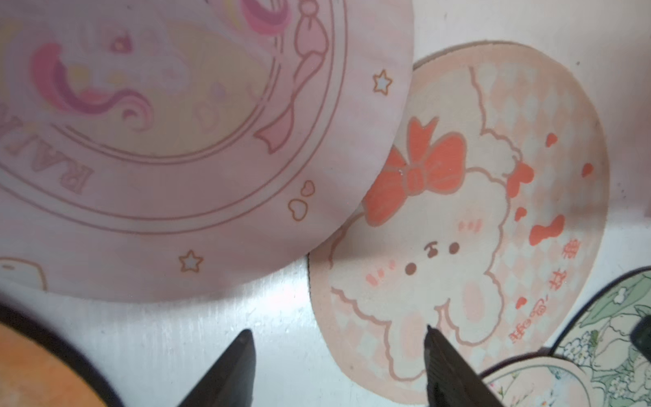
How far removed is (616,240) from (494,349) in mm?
102

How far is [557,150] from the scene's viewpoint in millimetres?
137

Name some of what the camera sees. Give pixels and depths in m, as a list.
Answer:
- bunny coaster (473, 248): 0.138 m
- pink rainbow coaster (135, 121): 0.089 m

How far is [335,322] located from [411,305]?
40mm

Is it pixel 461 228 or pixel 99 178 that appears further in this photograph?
pixel 461 228

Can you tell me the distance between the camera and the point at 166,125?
3.61 inches

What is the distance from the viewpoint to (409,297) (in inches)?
5.35

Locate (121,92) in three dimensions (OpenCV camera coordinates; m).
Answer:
(-0.064, -0.033, 0.086)

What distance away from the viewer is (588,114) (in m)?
0.137

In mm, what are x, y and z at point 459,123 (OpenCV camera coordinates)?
(60, -33, 119)

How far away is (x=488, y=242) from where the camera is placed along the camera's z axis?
140 mm

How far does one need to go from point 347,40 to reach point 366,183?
0.052 metres

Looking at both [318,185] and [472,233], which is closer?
[318,185]

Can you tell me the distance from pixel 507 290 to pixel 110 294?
0.187m

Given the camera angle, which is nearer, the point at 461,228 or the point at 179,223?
the point at 179,223

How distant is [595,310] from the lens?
0.177m

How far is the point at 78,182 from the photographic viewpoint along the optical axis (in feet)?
0.295

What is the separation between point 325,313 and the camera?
0.126m
